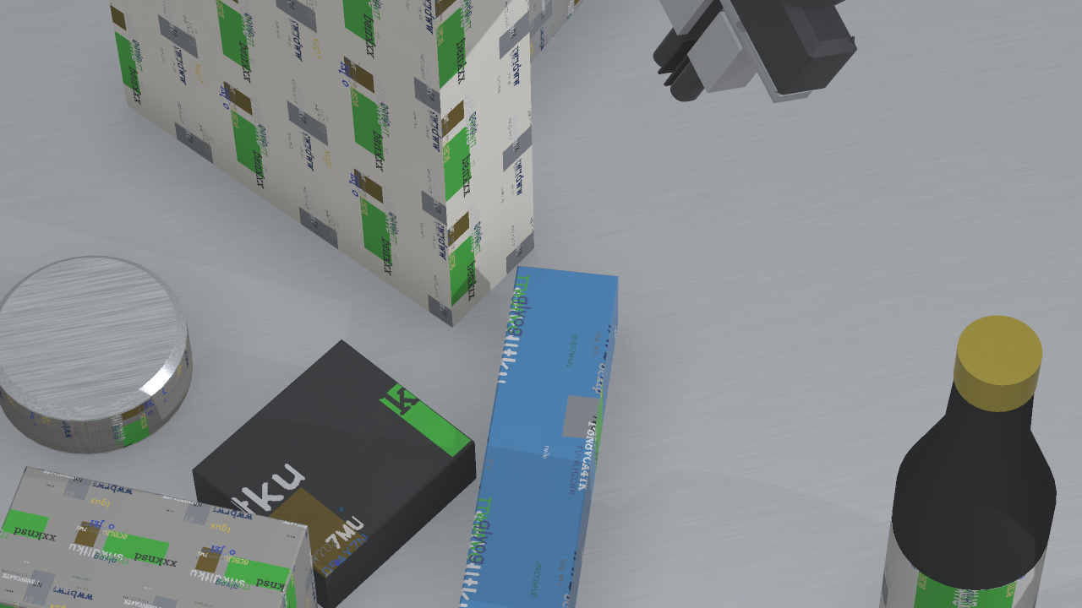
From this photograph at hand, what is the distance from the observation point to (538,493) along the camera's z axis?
1441mm

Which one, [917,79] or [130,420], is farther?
[917,79]

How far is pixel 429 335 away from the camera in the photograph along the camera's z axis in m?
1.533

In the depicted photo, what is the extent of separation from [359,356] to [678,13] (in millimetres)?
197

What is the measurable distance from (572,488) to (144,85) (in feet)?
0.960

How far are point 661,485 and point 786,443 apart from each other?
57mm

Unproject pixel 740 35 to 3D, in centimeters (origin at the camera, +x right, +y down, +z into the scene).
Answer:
(8.2, -11.0, 144.5)

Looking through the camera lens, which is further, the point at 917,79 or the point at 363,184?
the point at 917,79

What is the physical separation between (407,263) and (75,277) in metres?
0.142

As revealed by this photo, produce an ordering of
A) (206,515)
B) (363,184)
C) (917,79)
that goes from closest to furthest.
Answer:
(206,515), (363,184), (917,79)

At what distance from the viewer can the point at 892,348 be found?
1526 millimetres

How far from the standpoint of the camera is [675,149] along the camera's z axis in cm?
159.0

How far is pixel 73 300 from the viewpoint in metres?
1.503

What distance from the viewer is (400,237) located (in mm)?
1510

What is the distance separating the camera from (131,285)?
1.507 meters

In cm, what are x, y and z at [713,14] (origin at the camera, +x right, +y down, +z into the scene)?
(7.2, -12.1, 147.3)

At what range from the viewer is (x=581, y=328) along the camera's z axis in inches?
58.59
